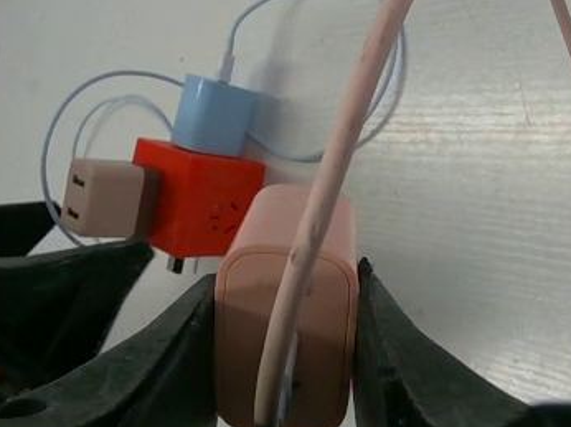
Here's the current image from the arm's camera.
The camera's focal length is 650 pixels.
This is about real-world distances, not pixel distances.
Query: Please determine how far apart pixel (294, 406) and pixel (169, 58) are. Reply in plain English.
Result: Just about 38cm.
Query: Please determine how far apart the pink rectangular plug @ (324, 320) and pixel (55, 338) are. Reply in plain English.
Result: Just about 20cm.
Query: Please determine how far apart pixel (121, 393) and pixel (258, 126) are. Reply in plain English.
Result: Just about 33cm.
